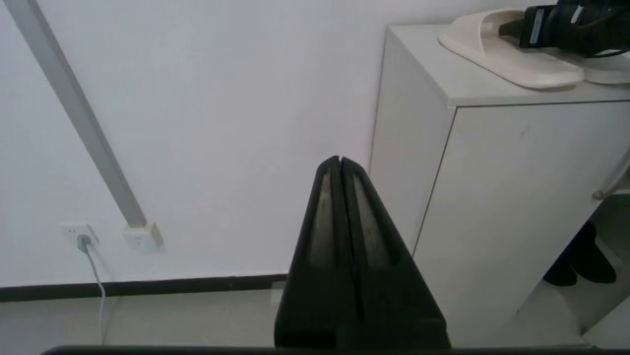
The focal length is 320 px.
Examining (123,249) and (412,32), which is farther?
(123,249)

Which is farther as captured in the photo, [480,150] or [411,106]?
[411,106]

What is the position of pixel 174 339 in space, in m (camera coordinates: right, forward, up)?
(-0.344, 0.804, -0.395)

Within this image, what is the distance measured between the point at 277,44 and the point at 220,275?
62.5 cm

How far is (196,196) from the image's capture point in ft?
2.262

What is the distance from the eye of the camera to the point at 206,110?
56.5 cm

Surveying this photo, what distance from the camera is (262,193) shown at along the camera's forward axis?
2.274 feet

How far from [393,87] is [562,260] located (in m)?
0.468

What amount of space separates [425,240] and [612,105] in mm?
224

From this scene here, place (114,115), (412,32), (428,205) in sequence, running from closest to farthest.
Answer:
(428,205)
(412,32)
(114,115)

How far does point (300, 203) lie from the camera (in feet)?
2.333

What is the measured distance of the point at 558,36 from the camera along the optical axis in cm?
32.4

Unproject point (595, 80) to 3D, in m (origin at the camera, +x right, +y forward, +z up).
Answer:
(0.263, 0.299, 0.094)

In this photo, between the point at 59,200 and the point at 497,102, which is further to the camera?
the point at 59,200

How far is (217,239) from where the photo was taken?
78.0 centimetres

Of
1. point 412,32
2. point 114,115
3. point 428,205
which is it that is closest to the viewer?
point 428,205

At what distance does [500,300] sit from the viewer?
1.767ft

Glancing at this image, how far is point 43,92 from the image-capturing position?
53.2cm

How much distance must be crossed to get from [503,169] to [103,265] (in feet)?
3.007

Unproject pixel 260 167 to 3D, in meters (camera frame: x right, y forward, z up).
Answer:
(-0.105, 0.648, 0.028)

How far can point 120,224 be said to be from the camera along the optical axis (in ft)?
2.407

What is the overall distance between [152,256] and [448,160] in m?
0.761

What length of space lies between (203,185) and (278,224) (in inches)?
7.56
